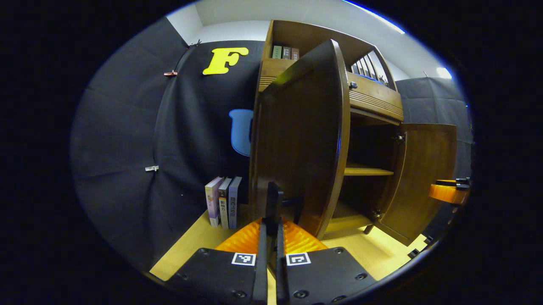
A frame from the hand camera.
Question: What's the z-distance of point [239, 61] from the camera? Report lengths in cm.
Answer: The distance between the lens and point [239, 61] is 70.7 centimetres.

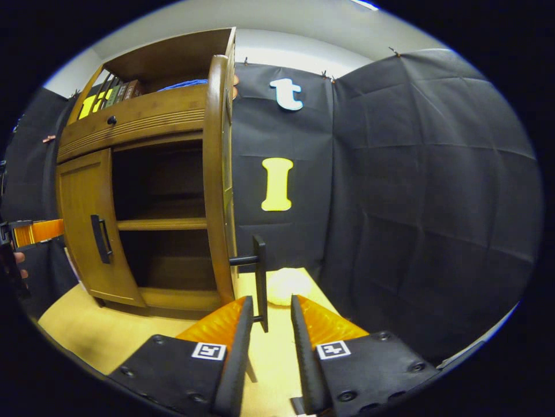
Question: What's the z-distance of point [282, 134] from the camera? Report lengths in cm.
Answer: The distance between the lens and point [282, 134] is 88.0 centimetres.

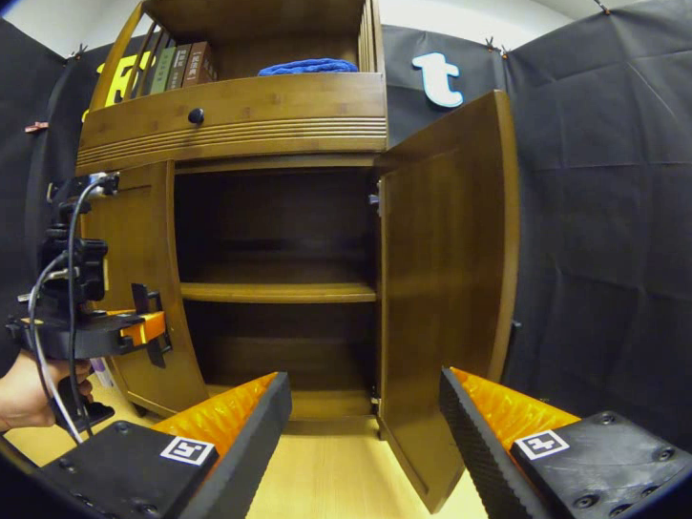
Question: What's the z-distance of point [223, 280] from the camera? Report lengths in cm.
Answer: The distance between the lens and point [223, 280] is 52.8 centimetres.

